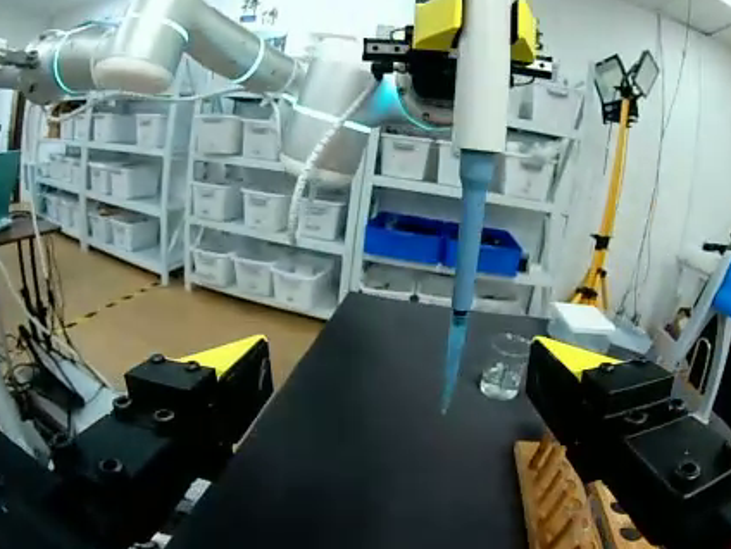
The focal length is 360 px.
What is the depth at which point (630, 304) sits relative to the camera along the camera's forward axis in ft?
7.357

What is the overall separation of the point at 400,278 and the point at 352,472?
1943 millimetres

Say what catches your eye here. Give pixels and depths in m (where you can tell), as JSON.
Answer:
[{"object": "rack", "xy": [566, 537]}, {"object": "beaker", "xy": [502, 366]}, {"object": "pipette", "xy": [481, 18], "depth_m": 0.122}]

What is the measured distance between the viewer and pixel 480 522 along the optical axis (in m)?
0.280

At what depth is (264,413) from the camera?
1.358ft

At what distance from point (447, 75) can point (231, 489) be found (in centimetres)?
40.6

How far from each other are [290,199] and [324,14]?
4.654 ft

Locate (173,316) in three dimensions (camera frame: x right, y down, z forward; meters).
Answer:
(-1.180, 0.299, 2.015)

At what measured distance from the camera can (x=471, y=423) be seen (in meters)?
0.432

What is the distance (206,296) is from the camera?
237.2 cm

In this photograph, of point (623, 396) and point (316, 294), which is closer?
point (623, 396)

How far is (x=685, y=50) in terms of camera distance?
1.536m

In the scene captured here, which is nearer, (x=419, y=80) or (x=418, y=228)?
(x=419, y=80)

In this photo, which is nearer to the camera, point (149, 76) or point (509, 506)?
point (509, 506)

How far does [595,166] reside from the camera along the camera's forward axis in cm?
204.1

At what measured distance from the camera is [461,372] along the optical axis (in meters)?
0.555

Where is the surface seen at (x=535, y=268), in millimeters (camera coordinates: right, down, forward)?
(1007, -12, 2011)

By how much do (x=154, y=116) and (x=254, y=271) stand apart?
1.319 meters
